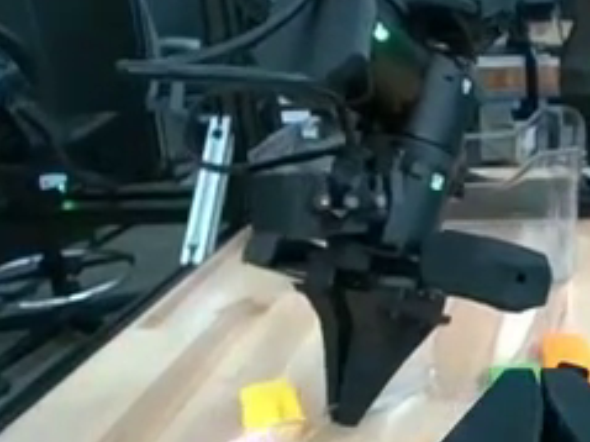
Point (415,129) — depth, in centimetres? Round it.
41
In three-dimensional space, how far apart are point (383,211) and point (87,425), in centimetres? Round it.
23
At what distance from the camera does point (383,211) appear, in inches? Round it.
16
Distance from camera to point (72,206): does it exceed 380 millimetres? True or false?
true
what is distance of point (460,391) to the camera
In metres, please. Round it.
0.46
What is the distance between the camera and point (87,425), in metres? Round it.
0.50
